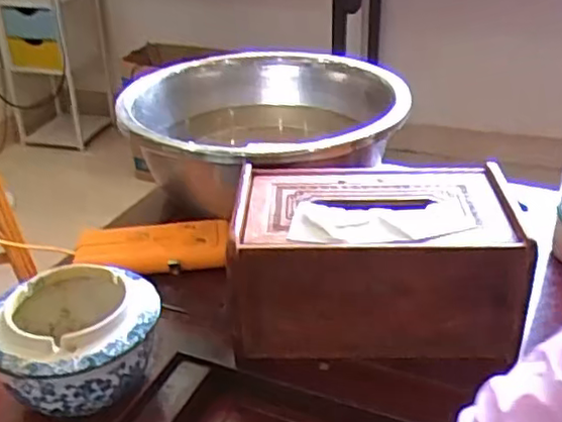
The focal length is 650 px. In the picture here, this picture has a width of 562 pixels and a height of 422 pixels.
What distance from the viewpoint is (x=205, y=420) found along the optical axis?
489 mm

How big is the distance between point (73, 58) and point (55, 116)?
27.0cm

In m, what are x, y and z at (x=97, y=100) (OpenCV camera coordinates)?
(-0.757, -0.456, 2.705)

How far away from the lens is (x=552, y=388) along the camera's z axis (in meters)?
0.295

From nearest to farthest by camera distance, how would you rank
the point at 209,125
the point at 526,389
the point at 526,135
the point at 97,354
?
the point at 526,389 → the point at 97,354 → the point at 209,125 → the point at 526,135

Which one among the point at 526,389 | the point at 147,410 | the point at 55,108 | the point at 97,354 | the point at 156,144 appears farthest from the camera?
the point at 55,108

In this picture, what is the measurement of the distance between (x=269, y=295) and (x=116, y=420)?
141mm

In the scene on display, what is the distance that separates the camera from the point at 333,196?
53.9 cm

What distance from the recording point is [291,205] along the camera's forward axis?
1.700 feet

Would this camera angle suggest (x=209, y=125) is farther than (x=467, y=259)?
Yes

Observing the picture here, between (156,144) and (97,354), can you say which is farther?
(156,144)

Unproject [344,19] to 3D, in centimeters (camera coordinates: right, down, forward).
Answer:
(17.6, -52.8, 179.5)

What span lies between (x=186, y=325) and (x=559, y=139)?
212.3 centimetres

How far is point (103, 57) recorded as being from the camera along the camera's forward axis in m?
2.582

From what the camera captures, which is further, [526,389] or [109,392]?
[109,392]

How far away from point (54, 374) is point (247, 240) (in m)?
0.155

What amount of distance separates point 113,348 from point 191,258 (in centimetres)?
19.2

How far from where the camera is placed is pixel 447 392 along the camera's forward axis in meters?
0.486

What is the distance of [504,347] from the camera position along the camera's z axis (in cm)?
50.0

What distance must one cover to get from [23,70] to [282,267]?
2304mm

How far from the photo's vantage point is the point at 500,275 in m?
0.468

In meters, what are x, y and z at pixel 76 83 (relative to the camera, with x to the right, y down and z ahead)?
(-0.812, -0.506, 2.602)

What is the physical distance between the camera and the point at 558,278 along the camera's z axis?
594 millimetres
